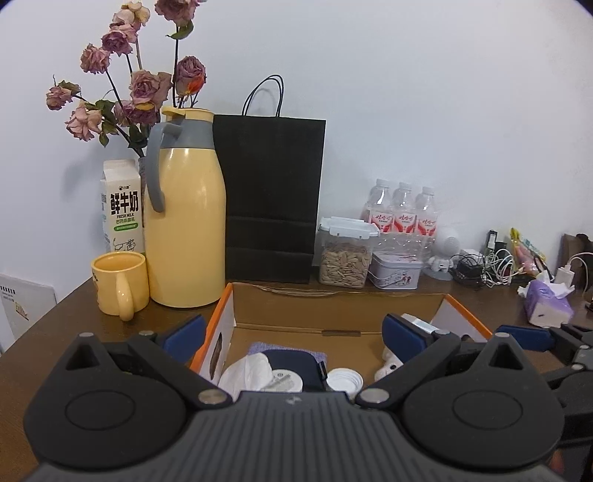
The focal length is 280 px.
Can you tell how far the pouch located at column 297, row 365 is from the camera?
Close to 27.0 cm.
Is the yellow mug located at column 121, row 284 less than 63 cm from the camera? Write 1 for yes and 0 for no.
1
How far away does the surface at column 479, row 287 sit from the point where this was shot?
Approximately 60.6 cm.
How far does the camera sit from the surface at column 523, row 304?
The camera is 50.0 cm from the surface at column 523, row 304.
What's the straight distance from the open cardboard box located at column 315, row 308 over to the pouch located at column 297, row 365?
It comes to 11.6 cm.
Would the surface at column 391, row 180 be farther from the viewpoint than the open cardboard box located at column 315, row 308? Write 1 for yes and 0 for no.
1
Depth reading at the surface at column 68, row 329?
The camera is 29.3 cm from the surface at column 68, row 329.
